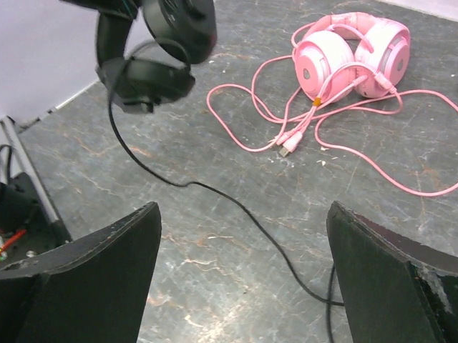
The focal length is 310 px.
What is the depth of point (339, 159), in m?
0.426
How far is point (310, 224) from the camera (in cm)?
38.4
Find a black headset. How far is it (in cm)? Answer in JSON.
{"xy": [148, 83], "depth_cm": 25.9}
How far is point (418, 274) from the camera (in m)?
0.071
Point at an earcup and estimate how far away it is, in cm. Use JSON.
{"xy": [323, 53], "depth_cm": 41.8}
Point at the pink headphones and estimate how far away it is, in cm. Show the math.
Location: (378, 62)
Edge pixels: (294, 61), (409, 50)
Size in the image = sqrt((409 - 294)**2 + (61 - 50)**2) = 116 px
True size ~ 15.8 cm
Distance from the camera = focal length * true size / size in the image = 310 * 15.8 / 116 = 42.2 cm
